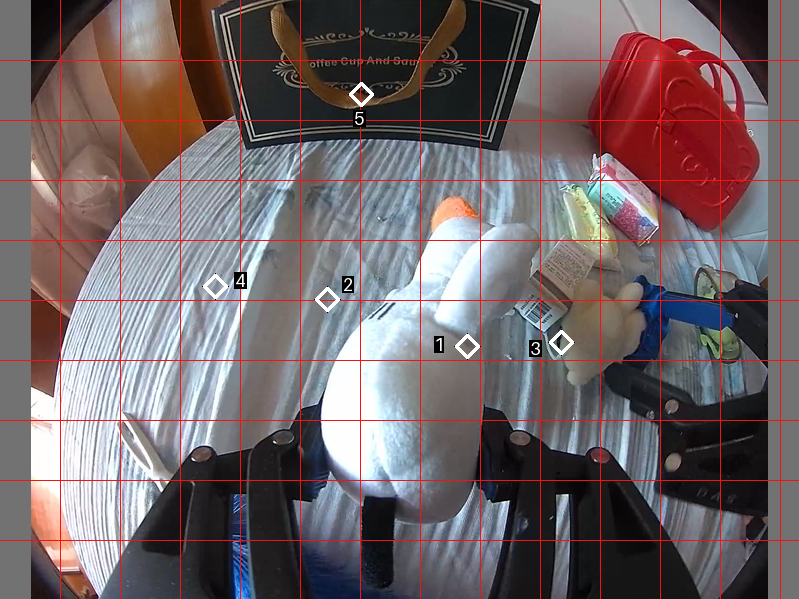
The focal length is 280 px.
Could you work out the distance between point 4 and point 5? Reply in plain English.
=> About 19.8 centimeters, straight-line.
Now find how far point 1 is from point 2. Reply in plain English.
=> ~11.1 centimeters
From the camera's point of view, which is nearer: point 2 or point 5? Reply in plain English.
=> Point 2 is the nearer one.
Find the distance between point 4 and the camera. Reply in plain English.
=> Somewhere near 16.8 centimeters.
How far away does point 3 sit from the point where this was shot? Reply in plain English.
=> Estimated at 14.5 centimeters.
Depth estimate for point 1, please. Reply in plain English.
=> Depth: 7.6 centimeters.
